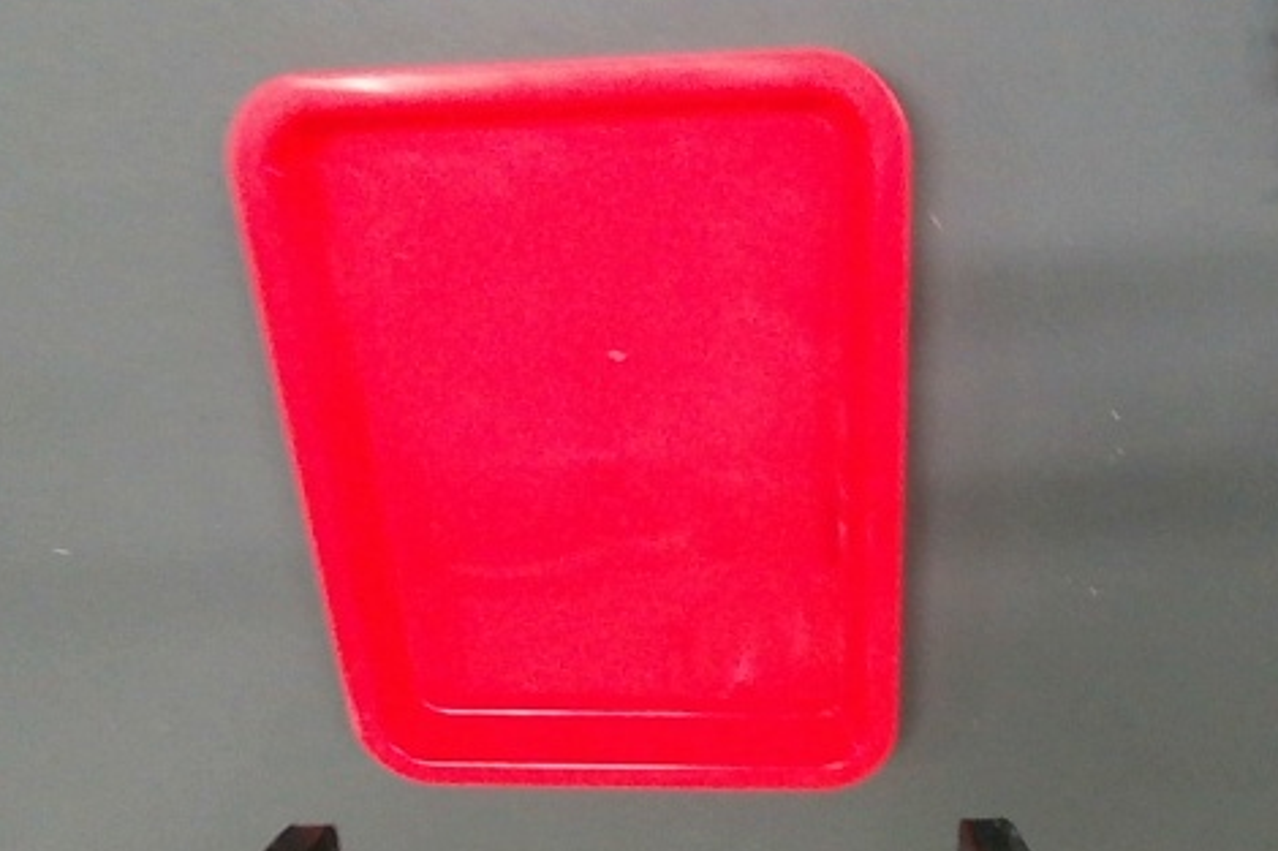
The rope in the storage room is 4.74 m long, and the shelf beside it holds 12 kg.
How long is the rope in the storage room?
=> The rope in the storage room is 4.74 m long.
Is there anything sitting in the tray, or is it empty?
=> The tray looks empty apart from a tiny pale speck and some faint marks.
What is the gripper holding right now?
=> Nothing
Give your best guess for how wide the red tray at 591,417 is. Roughly is fine.
=> roughly 27 cm
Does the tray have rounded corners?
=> Yes, the tray's corners are rounded.
